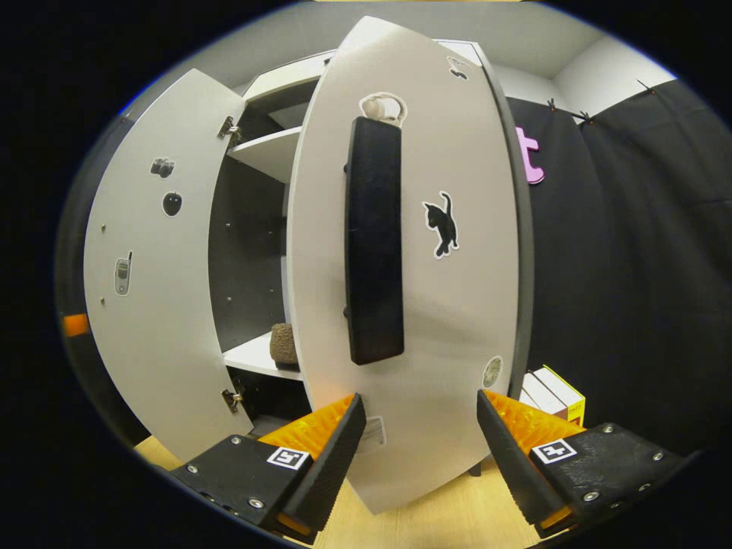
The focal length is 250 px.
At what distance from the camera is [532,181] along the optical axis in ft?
2.06

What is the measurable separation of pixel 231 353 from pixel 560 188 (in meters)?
1.10

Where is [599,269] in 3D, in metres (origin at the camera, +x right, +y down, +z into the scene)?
(0.819, -0.028, 0.564)

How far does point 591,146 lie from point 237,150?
1.28 metres

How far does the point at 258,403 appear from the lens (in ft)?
1.52

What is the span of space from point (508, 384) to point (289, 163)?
0.66 metres

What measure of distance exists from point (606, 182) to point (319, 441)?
1.17 m

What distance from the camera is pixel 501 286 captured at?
23.3 cm

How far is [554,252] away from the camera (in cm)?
61.2

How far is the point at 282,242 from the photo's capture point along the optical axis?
0.68 m

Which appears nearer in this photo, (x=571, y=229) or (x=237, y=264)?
(x=237, y=264)

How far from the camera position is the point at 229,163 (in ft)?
1.35

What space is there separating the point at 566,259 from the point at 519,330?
23.50 inches

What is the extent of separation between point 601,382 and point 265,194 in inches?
53.64

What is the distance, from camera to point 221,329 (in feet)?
1.38

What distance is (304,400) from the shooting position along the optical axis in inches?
20.69

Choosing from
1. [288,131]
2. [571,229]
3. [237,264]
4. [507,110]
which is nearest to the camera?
[507,110]

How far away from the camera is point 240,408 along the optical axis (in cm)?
38.4

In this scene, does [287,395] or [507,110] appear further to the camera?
[287,395]

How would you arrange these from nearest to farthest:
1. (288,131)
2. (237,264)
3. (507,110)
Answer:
(507,110)
(288,131)
(237,264)

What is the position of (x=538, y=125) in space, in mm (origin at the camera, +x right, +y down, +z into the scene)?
(650, -714, 616)

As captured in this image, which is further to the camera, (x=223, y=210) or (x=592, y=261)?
(x=592, y=261)

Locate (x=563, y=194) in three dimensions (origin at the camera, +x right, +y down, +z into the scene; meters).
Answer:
(0.672, -0.339, 0.601)
